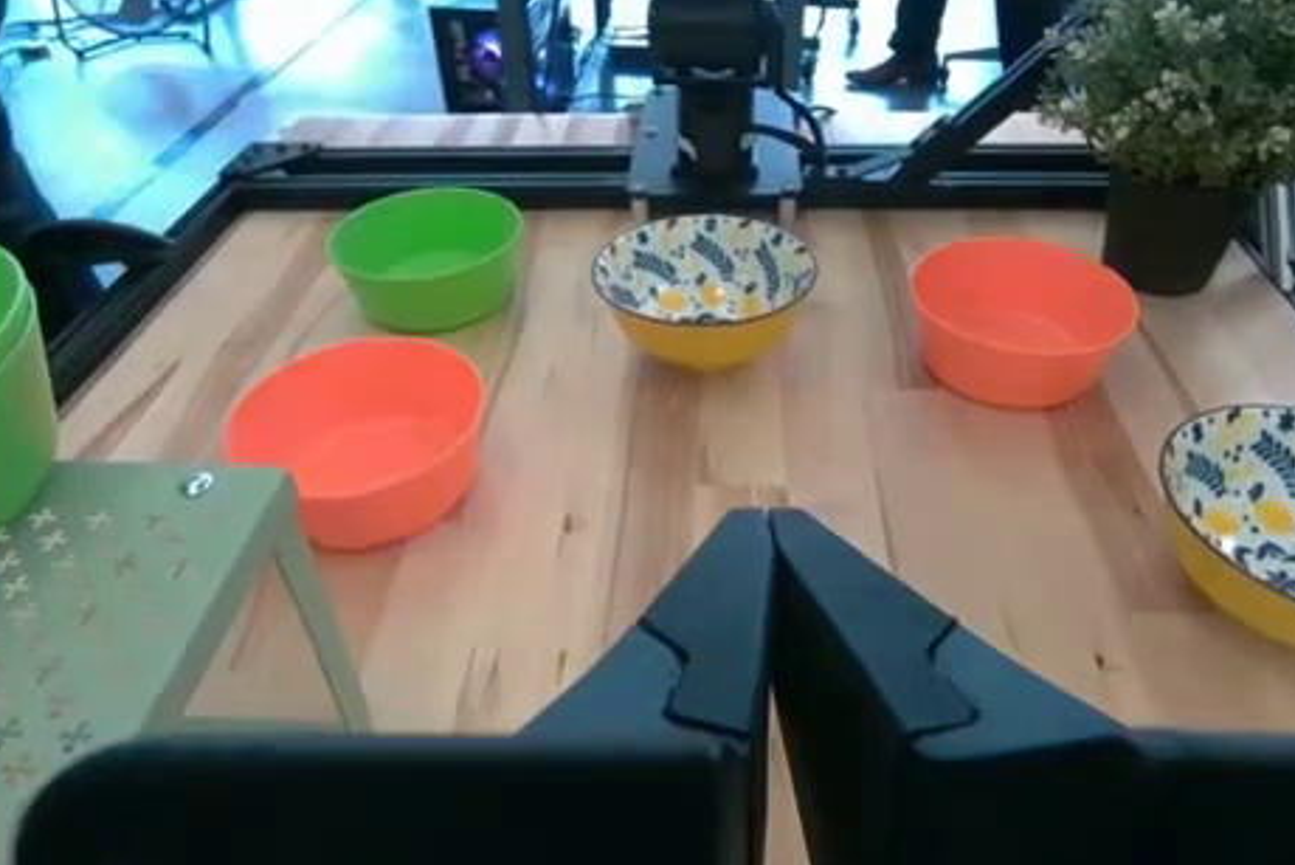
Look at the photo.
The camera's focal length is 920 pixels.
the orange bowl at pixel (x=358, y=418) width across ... 12 cm
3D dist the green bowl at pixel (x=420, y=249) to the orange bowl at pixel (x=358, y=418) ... 17 cm
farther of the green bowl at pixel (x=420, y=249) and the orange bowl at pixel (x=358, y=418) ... the green bowl
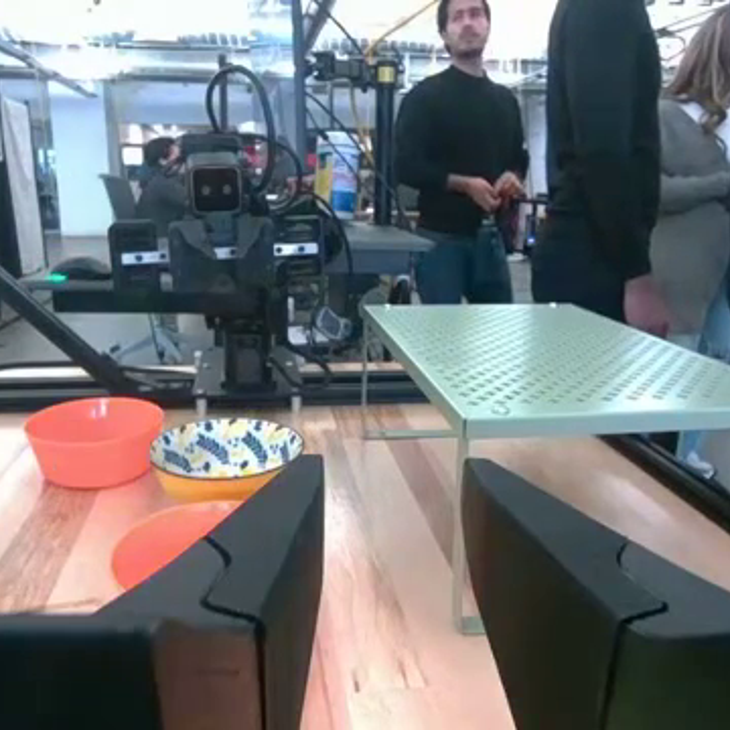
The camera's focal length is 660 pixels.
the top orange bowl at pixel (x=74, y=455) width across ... 9 cm
